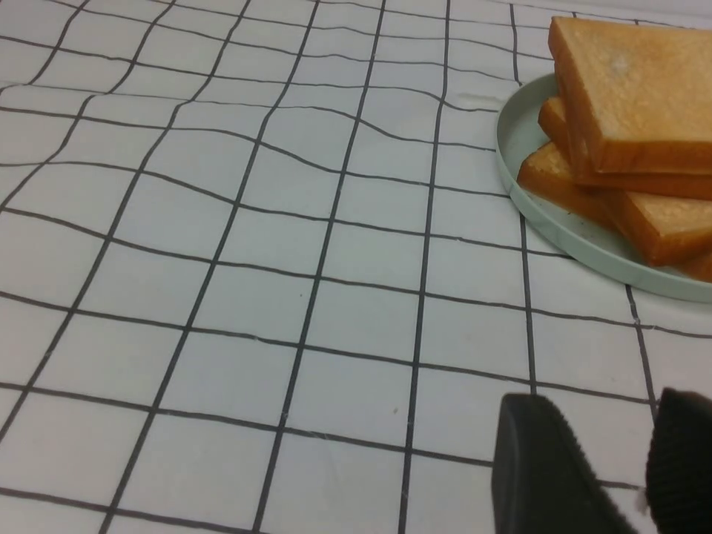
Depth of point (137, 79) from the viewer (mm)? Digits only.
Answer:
394
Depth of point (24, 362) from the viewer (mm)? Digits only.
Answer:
254
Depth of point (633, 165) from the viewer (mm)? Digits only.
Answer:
291
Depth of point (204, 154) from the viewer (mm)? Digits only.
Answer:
345
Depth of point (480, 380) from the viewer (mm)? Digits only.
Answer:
270
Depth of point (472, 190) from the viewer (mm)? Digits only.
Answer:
353
